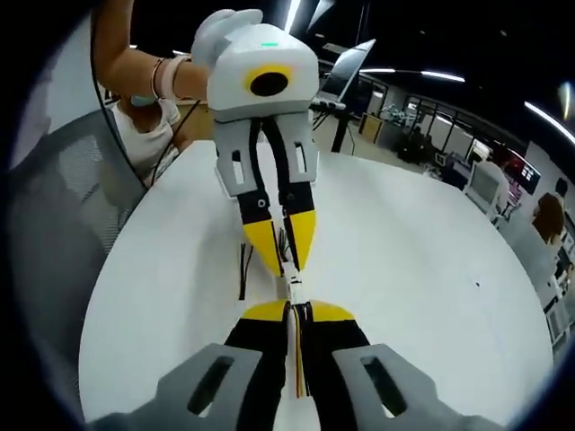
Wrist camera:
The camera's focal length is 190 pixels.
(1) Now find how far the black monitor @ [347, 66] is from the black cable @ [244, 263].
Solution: 25.4 inches.
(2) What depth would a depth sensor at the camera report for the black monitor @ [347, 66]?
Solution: 18.0 inches.
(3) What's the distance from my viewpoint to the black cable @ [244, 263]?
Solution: 7.7 inches.
